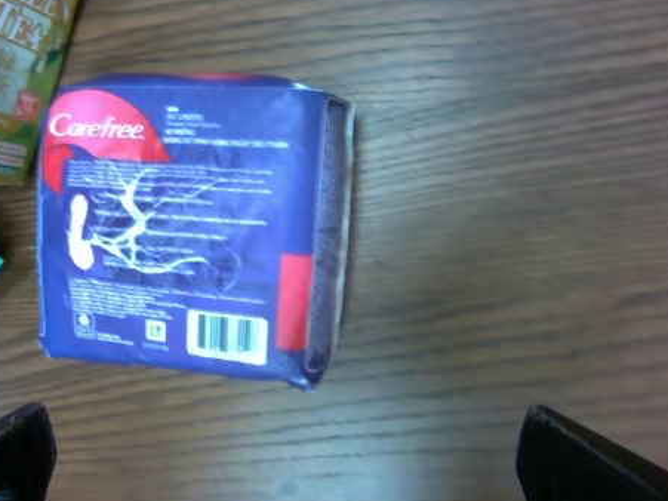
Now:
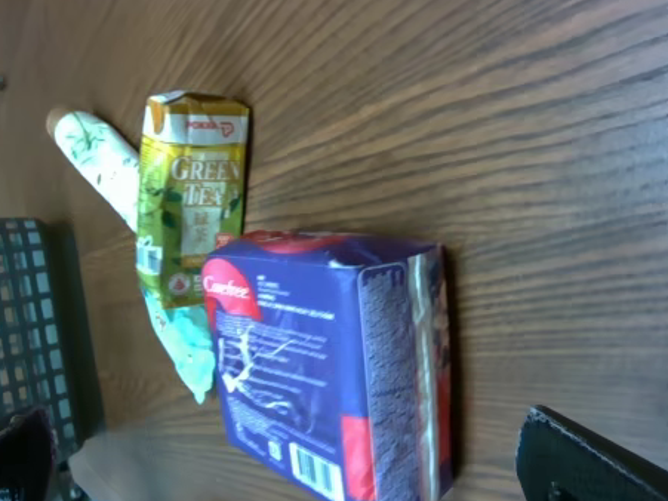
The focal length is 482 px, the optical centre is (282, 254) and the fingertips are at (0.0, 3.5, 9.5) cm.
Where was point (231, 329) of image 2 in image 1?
[108, 179]
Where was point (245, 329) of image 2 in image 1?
[132, 178]
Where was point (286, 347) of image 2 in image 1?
[212, 187]
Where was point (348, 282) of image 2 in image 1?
[315, 106]
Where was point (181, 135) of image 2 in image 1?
out of view
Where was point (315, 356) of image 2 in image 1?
[256, 192]
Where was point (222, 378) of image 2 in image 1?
[75, 251]
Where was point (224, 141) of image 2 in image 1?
out of view
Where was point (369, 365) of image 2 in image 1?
[321, 198]
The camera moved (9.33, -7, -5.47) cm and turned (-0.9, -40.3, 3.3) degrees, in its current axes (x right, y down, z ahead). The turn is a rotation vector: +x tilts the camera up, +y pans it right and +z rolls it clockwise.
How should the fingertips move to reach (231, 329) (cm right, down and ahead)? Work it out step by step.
In image 1: (108, 179)
Lens distortion: small
Without the rotation = (108, 179) rotated by (0.9, 40.3, -3.3) degrees = (457, 171)
Shift in x = 457 - 231 = 226 px
Pixels from centre = 457 - 282 = 175 px
Depth = (focal length * move right - pixels from centre * move ahead) / shift = (482 * 9.33 - 175 * (-5.47)) / 226 = (4497.06 - (-957.25)) / 226 = 5454.31 / 226 = 24.1 cm
Right of the camera = (x - centre x) * depth / focal length = (231 - 282) * 24.1 / 482 = -2.6 cm
Down from the camera = (y - centre y) * depth / focal length = (329 - 254) * 24.1 / 482 = 3.8 cm
From the fingertips = (right, down, depth) - fingertips = (-2.6, 3.8, 24.1) - (0.0, 3.5, 9.5) = (-2.6, 0.3, 14.6) cm
Between the fingers? no
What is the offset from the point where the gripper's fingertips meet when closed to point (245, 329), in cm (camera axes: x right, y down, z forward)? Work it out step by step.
In image 1: (132, 178)
Lens distortion: small
Without the rotation = (132, 178) rotated by (0.9, 40.3, -3.3) degrees = (482, 166)
Shift in x = 482 - 245 = 237 px
Pixels from centre = 482 - 282 = 200 px
Depth = (focal length * move right - pixels from centre * move ahead) / shift = (482 * 9.33 - 200 * (-5.47)) / 237 = (4497.06 - (-1094)) / 237 = 5591.06 / 237 = 23.6 cm
Right of the camera = (x - centre x) * depth / focal length = (245 - 282) * 23.6 / 482 = -1.8 cm
Down from the camera = (y - centre y) * depth / focal length = (329 - 254) * 23.6 / 482 = 3.7 cm
From the fingertips = (right, down, depth) - fingertips = (-1.8, 3.7, 23.6) - (0.0, 3.5, 9.5) = (-1.8, 0.2, 14.1) cm
Between the fingers? no
